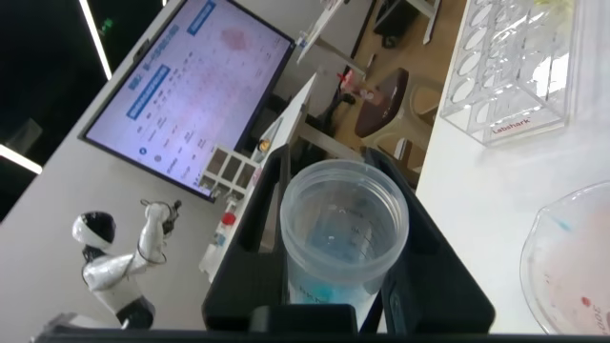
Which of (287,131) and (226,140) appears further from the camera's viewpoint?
(226,140)

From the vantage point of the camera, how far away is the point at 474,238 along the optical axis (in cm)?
29.7

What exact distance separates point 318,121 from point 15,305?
9.591ft

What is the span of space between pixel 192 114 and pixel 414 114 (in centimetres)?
204.9

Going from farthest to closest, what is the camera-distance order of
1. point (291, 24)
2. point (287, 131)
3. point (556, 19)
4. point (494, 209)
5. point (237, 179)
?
point (291, 24)
point (237, 179)
point (287, 131)
point (556, 19)
point (494, 209)

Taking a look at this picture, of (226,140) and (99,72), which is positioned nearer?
(226,140)

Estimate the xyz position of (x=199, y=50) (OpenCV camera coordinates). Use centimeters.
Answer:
(-91.7, -110.5, 281.2)

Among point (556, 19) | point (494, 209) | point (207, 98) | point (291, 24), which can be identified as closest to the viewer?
point (494, 209)

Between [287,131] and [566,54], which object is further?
[287,131]

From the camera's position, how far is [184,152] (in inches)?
102.53

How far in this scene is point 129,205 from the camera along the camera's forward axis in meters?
2.604

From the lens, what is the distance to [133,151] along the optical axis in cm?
245.1

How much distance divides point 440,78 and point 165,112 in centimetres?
213.2

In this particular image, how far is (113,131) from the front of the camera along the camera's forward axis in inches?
95.37

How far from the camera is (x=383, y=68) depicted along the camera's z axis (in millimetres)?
2806

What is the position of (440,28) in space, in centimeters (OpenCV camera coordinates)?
(100.8, -101.7, 218.2)

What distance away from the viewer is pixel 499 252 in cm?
26.7

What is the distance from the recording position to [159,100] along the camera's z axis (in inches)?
102.33

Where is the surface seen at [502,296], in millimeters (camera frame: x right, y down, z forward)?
(165, 103, 248)

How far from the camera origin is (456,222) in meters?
0.326

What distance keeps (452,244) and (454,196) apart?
57mm

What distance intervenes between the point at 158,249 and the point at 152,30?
7.921ft

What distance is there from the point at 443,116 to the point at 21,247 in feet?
9.960
